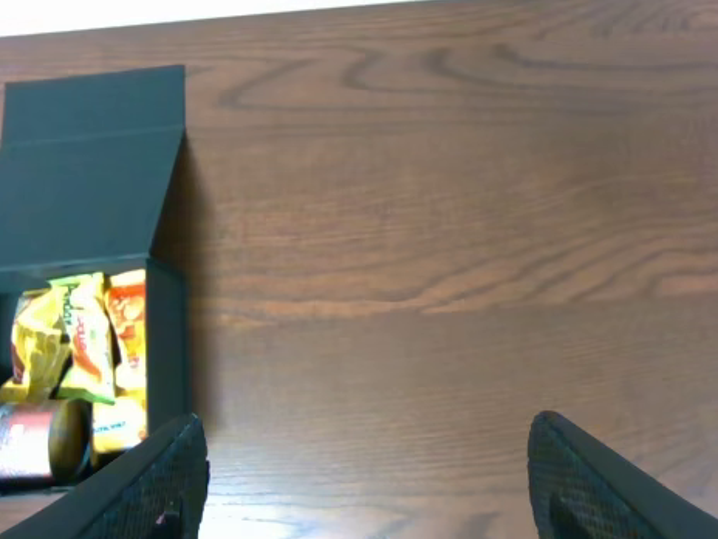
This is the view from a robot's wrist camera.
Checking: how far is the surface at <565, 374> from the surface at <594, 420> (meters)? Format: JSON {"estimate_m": 0.048}
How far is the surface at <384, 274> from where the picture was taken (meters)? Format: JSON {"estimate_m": 0.494}
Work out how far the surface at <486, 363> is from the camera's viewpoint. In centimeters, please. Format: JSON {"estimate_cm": 47.2}
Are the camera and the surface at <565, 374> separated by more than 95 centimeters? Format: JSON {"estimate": false}
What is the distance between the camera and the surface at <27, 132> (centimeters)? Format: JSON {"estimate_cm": 54.1}
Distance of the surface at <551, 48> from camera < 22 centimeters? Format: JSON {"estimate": false}
